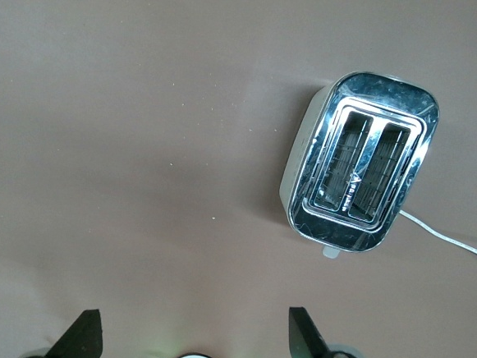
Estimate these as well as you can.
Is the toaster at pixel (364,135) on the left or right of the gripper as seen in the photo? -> right
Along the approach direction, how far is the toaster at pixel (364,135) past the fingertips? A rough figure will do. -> about 29 cm
